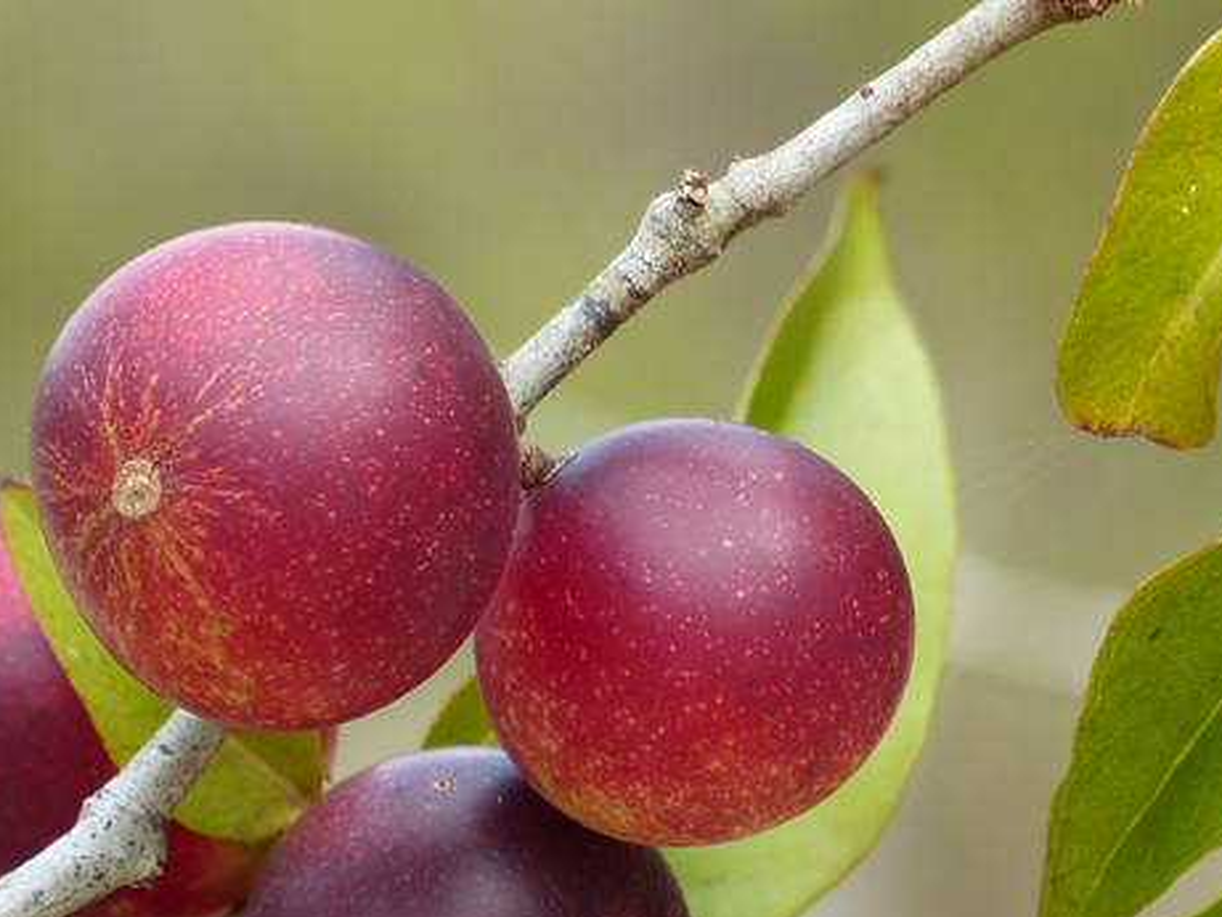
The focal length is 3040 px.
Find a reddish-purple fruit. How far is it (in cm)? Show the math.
Pixel: (277, 473)
Opposite edges: (186, 239), (367, 711)
Apparent size = √((367 − 186)² + (711 − 239)²) = 506 px
Physical size ≈ 2.2 cm
Depth = focal length × physical size ÷ apparent size = 3040 × 2.2 ÷ 506 = 13.2 cm
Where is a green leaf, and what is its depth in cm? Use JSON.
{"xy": [907, 475], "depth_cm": 17.9}
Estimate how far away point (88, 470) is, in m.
0.136
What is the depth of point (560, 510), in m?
0.143
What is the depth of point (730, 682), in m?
0.140
